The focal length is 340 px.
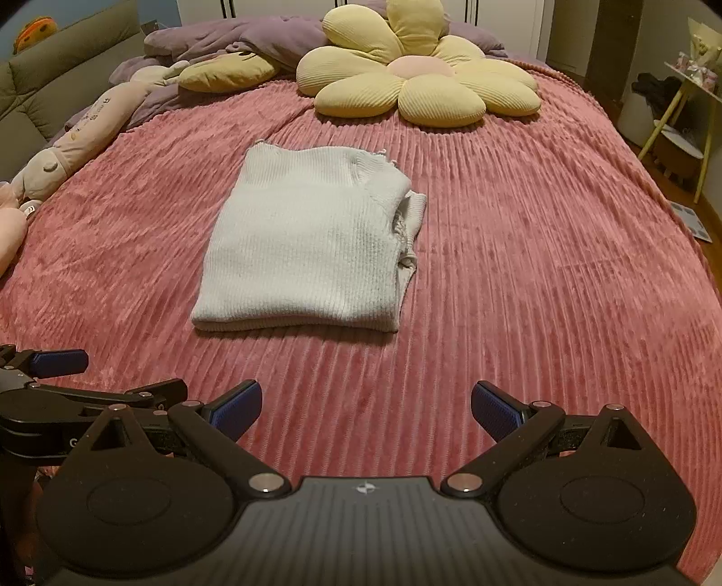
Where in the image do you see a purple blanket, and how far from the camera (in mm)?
(234, 41), 784 mm

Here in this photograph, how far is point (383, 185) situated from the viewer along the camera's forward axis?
349 millimetres

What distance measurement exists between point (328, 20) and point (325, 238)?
25.91 inches

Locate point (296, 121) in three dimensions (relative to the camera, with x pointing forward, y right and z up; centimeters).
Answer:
(57.3, -13.3, 35.6)

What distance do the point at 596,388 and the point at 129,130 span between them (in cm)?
116.0

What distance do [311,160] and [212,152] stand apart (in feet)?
0.854

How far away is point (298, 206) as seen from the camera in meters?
0.335

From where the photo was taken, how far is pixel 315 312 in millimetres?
279

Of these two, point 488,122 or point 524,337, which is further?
point 488,122

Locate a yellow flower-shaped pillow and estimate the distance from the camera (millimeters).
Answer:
[419, 76], 530 millimeters

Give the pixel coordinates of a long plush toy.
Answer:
(76, 139)

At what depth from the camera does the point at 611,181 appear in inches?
16.25

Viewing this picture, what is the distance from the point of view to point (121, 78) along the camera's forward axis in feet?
2.601

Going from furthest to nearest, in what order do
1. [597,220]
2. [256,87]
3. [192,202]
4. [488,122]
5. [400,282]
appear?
[256,87], [488,122], [192,202], [597,220], [400,282]

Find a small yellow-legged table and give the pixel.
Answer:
[709, 135]

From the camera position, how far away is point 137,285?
0.352 m

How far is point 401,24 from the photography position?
581 millimetres

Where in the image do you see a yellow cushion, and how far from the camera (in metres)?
(226, 71), 0.677 metres

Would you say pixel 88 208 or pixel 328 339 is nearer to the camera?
pixel 328 339

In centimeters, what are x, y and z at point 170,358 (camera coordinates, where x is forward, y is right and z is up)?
(28.7, -19.1, -5.2)

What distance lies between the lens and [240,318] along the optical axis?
0.947 ft

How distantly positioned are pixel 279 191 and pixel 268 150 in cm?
12.0
